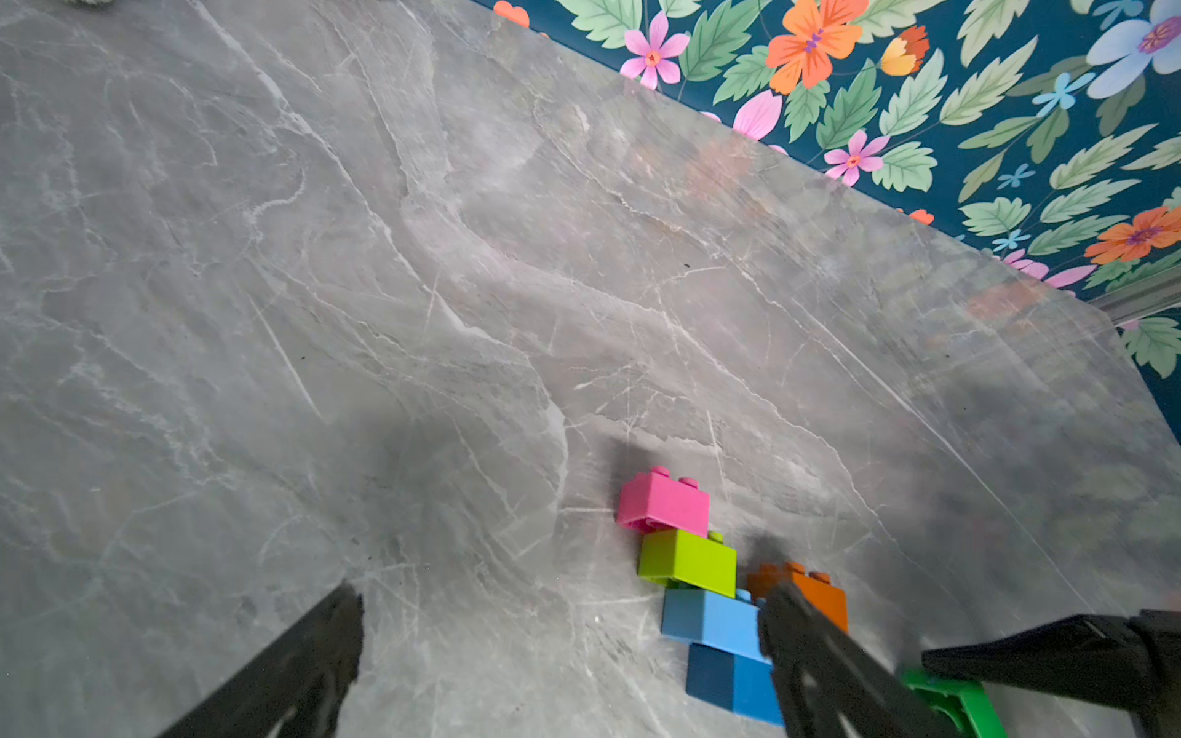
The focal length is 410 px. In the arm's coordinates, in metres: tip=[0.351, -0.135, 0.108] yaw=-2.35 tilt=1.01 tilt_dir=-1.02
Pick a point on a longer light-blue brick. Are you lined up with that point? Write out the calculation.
Longer light-blue brick: pixel (709, 619)
Going straight down, the gripper lands at: (491, 606)
Offset right in the picture ~ 0.086 m
Offset up in the picture ~ -0.005 m
Picture right, in the arm's axes = (cos(yaw), sin(yaw)) = (cos(-2.35), sin(-2.35)) = (-0.703, -0.711)
Picture up, in the arm's axes = (-sin(yaw), cos(yaw)) = (0.711, -0.703)
Move = offset right * picture right + offset up * picture up = 0.086 * (-0.703, -0.711) + (-0.005) * (0.711, -0.703) = (-0.064, -0.058) m
Goal = tip + move = (0.351, -0.135) + (-0.064, -0.058) = (0.287, -0.193) m
Length of the move = sqrt((-0.064)**2 + (-0.058)**2) = 0.086 m
Lined up (within 0.02 m)? 0.086 >= 0.02, so no
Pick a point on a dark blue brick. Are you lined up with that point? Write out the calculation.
Dark blue brick: pixel (709, 678)
Going straight down, the gripper lands at: (491, 606)
Offset right in the picture ~ 0.095 m
Offset up in the picture ~ -0.026 m
Picture right, in the arm's axes = (cos(yaw), sin(yaw)) = (cos(-2.35), sin(-2.35)) = (-0.703, -0.711)
Picture up, in the arm's axes = (-sin(yaw), cos(yaw)) = (0.711, -0.703)
Move = offset right * picture right + offset up * picture up = 0.095 * (-0.703, -0.711) + (-0.026) * (0.711, -0.703) = (-0.085, -0.049) m
Goal = tip + move = (0.351, -0.135) + (-0.085, -0.049) = (0.266, -0.184) m
Length of the move = sqrt((-0.085)**2 + (-0.049)**2) = 0.098 m
Lined up (within 0.02 m)? 0.098 >= 0.02, so no
